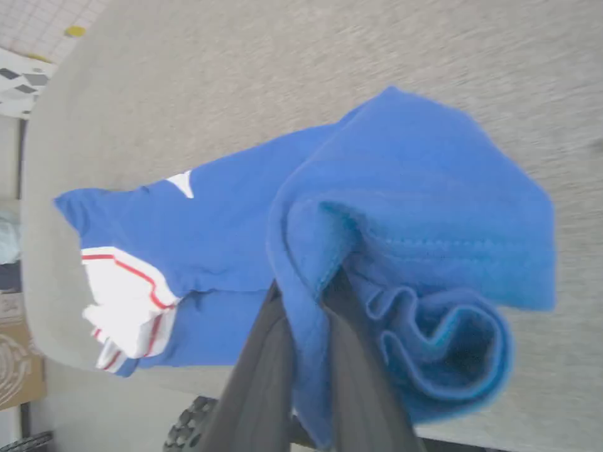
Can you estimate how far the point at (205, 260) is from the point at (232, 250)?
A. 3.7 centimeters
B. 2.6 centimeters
B
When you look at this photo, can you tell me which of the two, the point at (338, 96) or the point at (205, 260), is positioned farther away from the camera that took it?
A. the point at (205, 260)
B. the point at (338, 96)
A
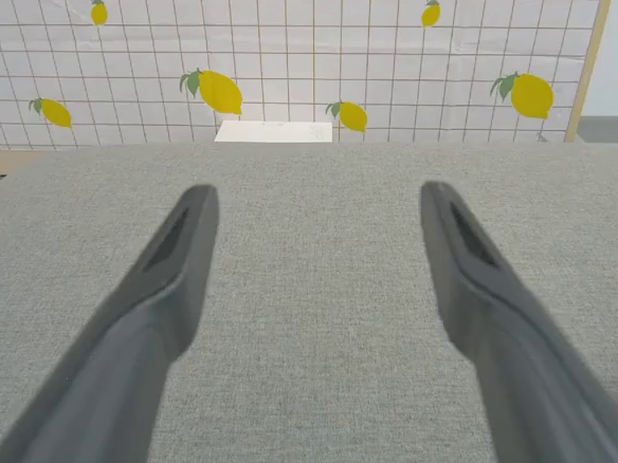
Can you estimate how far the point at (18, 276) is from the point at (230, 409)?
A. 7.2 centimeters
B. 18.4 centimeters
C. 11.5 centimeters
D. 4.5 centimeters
B
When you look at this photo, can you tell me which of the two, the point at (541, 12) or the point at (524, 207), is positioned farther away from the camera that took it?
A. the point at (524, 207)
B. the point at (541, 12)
B
